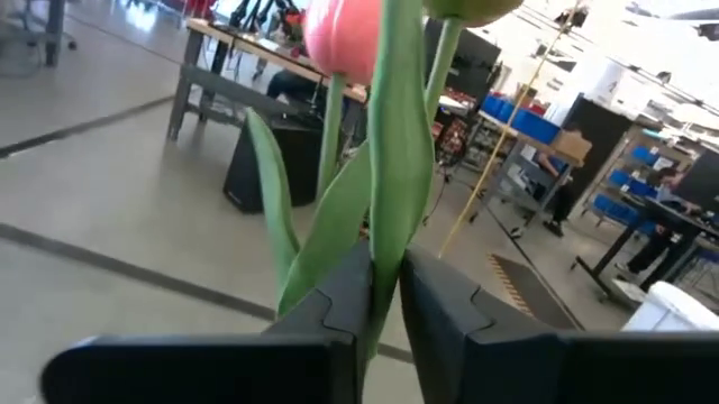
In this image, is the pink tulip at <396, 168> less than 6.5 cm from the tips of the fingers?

yes

